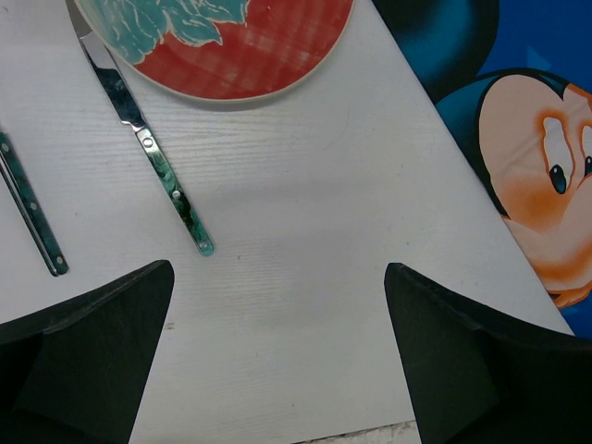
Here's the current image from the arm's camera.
Which one is closer up, the surface at x=570, y=315 or the surface at x=405, y=182? Return JSON. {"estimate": "surface at x=405, y=182"}
Depth of the surface at x=197, y=130 from the viewer (cm)? Return JSON. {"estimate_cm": 29.6}
Which is the far one, the surface at x=176, y=188 or the surface at x=499, y=376? Return JSON. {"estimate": "surface at x=176, y=188"}
Quick one: depth of the surface at x=236, y=191 (cm)? Return JSON. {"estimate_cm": 30.9}
